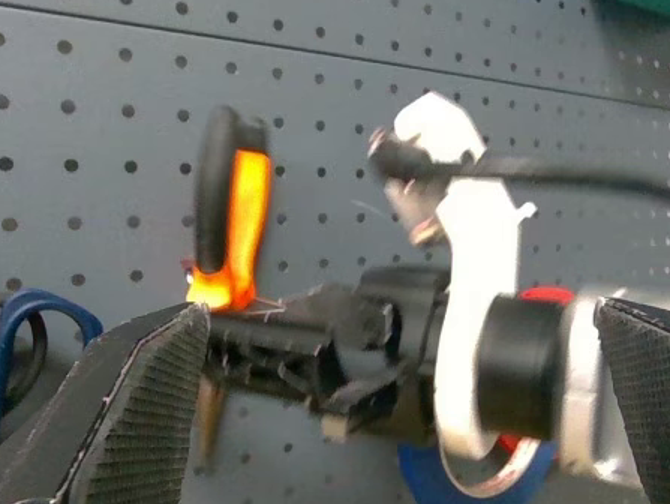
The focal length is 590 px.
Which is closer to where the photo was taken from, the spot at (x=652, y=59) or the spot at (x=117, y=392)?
the spot at (x=117, y=392)

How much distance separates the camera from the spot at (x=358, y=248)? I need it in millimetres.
341 mm

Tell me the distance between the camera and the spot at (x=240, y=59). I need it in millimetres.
301 mm

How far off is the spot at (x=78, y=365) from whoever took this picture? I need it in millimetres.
78 mm

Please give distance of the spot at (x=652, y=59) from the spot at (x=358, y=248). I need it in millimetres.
336 mm

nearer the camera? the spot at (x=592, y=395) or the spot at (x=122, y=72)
the spot at (x=592, y=395)

